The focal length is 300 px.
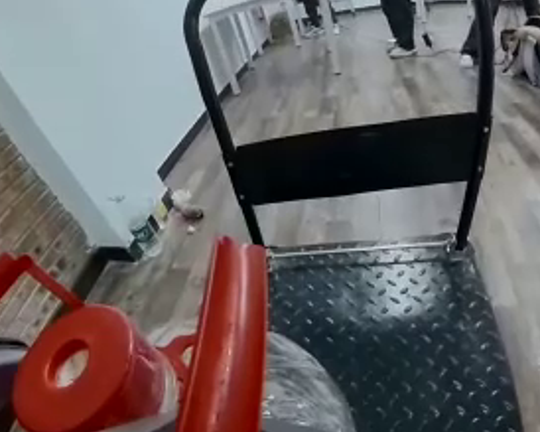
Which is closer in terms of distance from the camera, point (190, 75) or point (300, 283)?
point (300, 283)

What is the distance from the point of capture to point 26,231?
2.869ft

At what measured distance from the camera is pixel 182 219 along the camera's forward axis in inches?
53.37

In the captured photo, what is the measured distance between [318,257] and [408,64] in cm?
231.7

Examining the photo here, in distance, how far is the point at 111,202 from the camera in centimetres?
103.8

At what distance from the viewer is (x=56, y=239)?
39.27 inches

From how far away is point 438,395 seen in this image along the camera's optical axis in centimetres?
46.1

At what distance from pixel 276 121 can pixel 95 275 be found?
4.732 feet

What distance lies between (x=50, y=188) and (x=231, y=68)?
2.07m

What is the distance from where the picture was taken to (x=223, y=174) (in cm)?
158.7

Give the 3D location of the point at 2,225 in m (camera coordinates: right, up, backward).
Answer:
(-0.924, 0.004, -0.786)

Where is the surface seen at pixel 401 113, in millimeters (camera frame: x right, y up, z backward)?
(753, 594, -1686)

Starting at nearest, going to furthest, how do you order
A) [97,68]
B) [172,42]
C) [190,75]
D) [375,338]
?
[375,338] < [97,68] < [172,42] < [190,75]

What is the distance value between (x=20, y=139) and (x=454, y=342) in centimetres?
140.0

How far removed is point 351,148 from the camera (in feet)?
1.80

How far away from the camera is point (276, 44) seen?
4038 mm

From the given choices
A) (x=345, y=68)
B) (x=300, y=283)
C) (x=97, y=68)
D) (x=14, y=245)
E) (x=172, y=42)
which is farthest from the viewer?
(x=345, y=68)

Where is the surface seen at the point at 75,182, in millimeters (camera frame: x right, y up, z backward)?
(-701, 148, -950)

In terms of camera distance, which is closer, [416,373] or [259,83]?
[416,373]

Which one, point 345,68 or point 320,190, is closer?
point 320,190

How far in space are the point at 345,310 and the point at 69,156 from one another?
1013 millimetres

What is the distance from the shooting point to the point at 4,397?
8.7 cm

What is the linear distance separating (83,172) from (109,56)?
0.79 m
